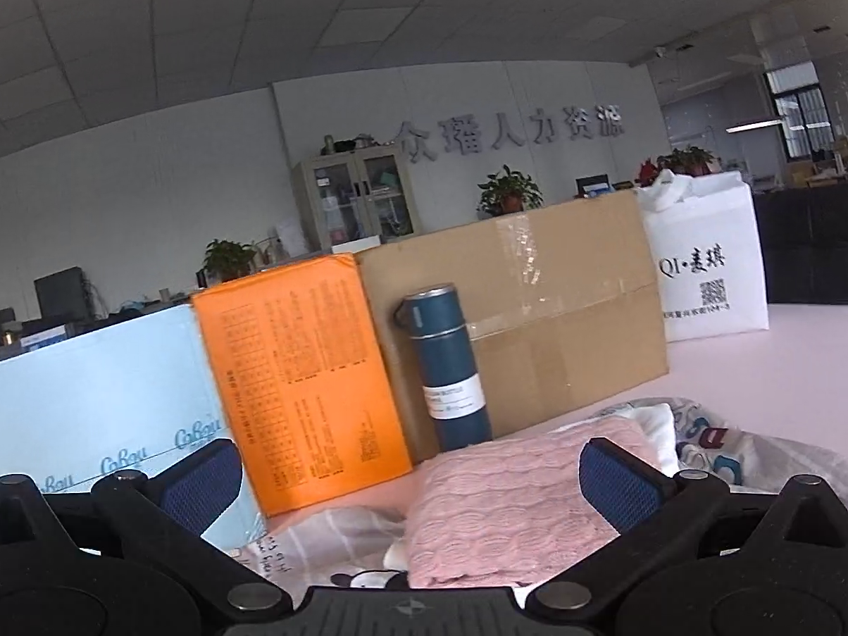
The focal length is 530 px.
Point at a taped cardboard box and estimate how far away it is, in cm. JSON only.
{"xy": [538, 314], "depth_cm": 66.7}
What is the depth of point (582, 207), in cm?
67.0
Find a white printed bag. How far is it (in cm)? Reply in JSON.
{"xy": [707, 265], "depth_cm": 74.3}
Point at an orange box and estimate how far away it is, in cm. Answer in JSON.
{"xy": [298, 384], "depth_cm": 60.0}
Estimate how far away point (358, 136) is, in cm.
422.5
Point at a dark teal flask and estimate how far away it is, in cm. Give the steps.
Position in the image: (446, 363)
Endpoints: (419, 375), (475, 360)
Size in the image = sqrt((475 - 419)**2 + (375 - 360)**2) = 58 px
Physical size ~ 6.4 cm
Depth = focal length * physical size / size in the image = 530 * 6.4 / 58 = 58.5 cm
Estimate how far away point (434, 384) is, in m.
0.576
